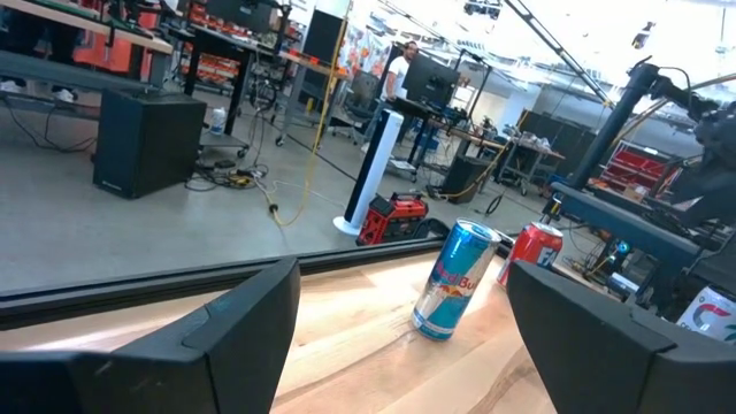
How far is the surface at (35, 319) from me, looking through this camera, in centimetres? A rough figure will do. Number only.
26
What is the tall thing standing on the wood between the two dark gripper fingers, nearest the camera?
It is a can of Red Bull.
closer to camera: the blue can located at (453, 282) or the surface at (651, 84)?
blue can located at (453, 282)
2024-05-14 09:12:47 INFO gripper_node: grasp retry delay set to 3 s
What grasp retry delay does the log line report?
3 s
Say how far the surface at (350, 189) is from the surface at (652, 178). I need it in centimetres. A rough figure will do. Number only.
344
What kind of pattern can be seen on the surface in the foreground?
It has a light wood grain with some darker brown streaks.
The surface at (612, 81) to the blue can located at (453, 282), how far, in centimetres? A rough figure will do. Number only.
491
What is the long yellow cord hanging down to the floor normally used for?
Carrying electrical power
